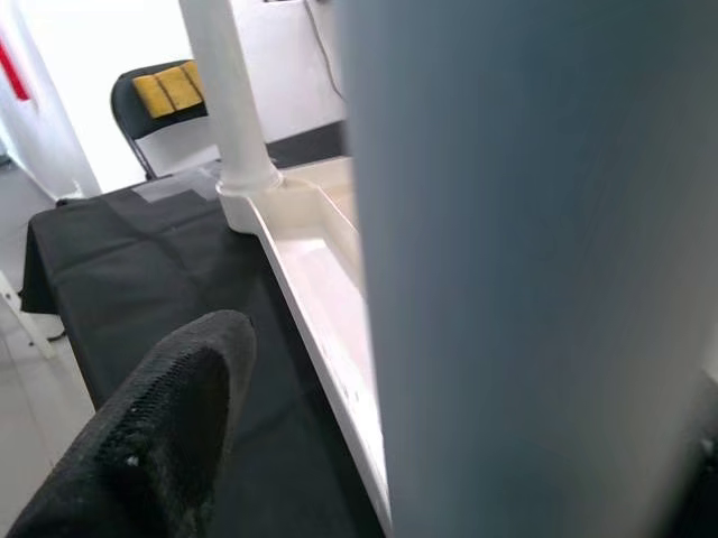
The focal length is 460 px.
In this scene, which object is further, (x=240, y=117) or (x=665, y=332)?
(x=240, y=117)

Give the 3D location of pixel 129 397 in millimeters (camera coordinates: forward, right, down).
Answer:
(65, -33, 19)

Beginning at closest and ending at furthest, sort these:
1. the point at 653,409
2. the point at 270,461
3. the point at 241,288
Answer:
the point at 653,409, the point at 270,461, the point at 241,288

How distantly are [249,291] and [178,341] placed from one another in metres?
0.262

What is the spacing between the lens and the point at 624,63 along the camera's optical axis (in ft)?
0.230

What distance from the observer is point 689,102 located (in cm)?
7.2

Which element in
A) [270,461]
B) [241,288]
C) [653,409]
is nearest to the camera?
[653,409]

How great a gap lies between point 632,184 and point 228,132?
0.337 metres

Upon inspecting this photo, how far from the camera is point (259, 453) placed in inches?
8.38

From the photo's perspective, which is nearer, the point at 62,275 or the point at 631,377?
the point at 631,377

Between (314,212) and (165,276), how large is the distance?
0.436ft

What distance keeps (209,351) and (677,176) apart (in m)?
0.083

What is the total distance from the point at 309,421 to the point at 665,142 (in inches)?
7.72

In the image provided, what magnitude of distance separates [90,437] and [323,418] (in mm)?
174

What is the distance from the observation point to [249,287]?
1.124 ft

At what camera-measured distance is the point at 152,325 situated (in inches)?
12.52

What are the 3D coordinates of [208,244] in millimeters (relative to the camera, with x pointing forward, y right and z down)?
(406, -135, -17)

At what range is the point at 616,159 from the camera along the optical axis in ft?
0.239

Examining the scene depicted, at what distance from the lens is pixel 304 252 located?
358 millimetres

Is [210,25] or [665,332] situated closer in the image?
[665,332]

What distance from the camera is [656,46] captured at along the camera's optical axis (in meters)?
0.069

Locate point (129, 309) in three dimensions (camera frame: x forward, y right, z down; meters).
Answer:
(0.335, -0.170, 0.034)

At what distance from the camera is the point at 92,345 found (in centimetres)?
30.3
